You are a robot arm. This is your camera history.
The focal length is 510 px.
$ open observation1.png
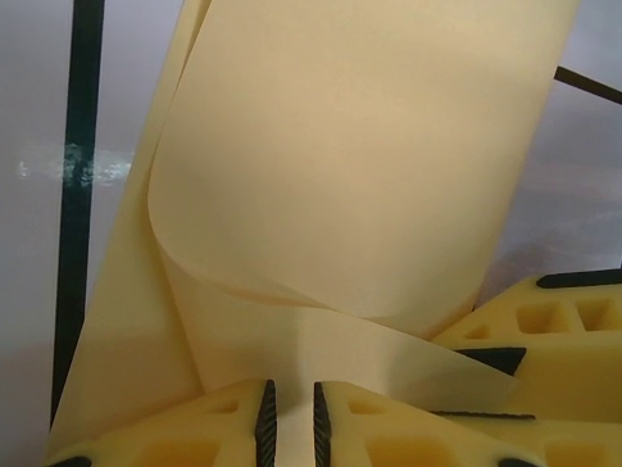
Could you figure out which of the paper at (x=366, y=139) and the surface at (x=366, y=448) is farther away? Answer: the paper at (x=366, y=139)
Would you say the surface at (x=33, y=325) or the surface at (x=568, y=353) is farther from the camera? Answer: the surface at (x=568, y=353)
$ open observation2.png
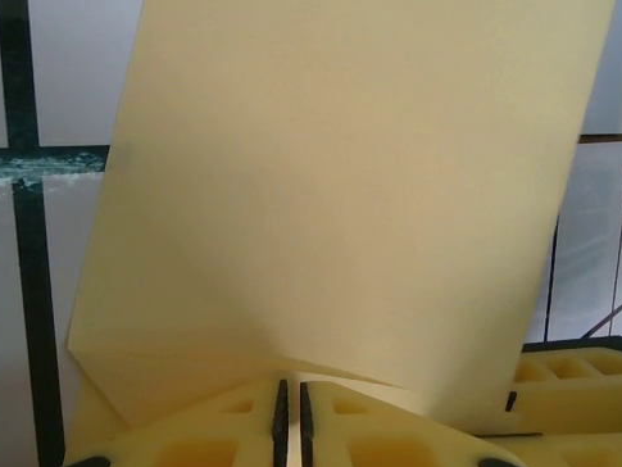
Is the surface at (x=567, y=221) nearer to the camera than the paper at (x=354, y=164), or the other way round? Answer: the paper at (x=354, y=164)
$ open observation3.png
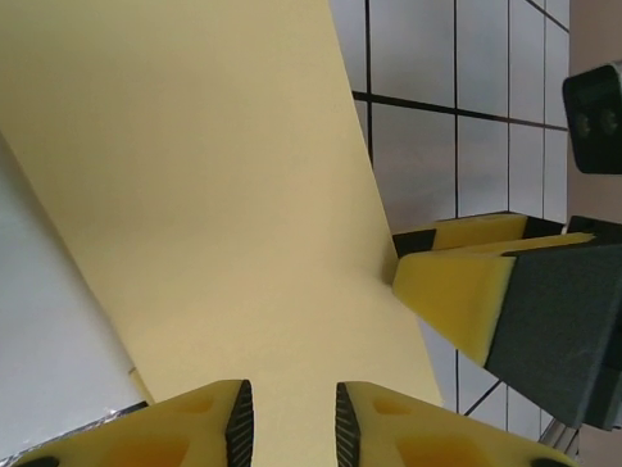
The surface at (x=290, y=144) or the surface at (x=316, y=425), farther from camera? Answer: the surface at (x=316, y=425)
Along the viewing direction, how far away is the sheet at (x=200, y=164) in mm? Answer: ~135 mm
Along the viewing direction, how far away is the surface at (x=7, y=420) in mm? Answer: ~118 mm
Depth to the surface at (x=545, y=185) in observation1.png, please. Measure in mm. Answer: ~149 mm
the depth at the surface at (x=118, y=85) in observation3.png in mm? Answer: ~120 mm
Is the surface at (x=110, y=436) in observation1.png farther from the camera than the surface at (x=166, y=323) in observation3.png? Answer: no
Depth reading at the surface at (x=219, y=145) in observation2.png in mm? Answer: ~88 mm
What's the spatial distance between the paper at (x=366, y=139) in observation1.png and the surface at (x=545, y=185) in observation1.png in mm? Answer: ~76 mm
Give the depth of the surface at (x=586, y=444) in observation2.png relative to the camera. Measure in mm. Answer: ~101 mm
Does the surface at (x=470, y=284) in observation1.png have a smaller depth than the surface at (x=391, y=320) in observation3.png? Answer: yes
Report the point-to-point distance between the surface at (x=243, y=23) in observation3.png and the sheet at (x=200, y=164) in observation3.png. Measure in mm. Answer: ~40 mm
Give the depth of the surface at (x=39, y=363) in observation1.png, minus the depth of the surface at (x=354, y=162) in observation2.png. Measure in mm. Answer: -38 mm
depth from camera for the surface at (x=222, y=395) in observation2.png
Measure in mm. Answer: ~82 mm
